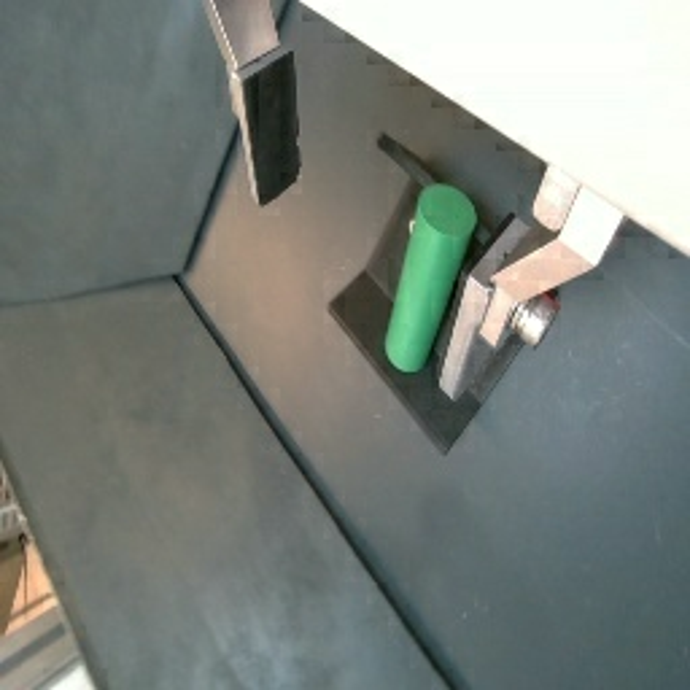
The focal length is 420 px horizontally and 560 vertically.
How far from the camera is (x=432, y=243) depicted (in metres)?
0.228

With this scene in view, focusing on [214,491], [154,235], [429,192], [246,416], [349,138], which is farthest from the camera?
[154,235]

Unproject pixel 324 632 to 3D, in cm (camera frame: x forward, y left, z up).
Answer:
(34.1, 1.0, -17.6)

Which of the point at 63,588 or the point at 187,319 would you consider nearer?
the point at 63,588

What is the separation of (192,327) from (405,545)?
0.266 metres

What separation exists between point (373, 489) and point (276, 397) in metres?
0.115

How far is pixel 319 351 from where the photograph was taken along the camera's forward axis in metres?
0.375

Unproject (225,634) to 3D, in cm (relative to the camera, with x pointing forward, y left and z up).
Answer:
(34.1, 9.1, -17.7)

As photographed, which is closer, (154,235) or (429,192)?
(429,192)

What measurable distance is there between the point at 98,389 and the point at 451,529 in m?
0.346

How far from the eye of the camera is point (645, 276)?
0.820 ft

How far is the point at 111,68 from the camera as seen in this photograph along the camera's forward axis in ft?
1.197

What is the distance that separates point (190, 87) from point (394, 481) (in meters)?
0.316

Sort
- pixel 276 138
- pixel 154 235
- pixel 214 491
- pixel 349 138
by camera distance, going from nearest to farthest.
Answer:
pixel 276 138, pixel 349 138, pixel 214 491, pixel 154 235

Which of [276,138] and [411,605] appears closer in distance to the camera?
[276,138]

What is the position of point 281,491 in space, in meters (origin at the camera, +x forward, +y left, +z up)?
(0.380, 0.050, -0.100)

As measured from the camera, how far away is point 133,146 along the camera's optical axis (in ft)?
1.291

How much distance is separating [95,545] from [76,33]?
0.330m

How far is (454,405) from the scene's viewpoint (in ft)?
0.978

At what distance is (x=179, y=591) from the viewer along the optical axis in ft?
1.152

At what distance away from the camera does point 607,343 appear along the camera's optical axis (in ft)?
0.861

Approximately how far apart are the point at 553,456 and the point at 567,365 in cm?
4.8

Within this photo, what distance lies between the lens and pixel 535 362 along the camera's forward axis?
0.936ft
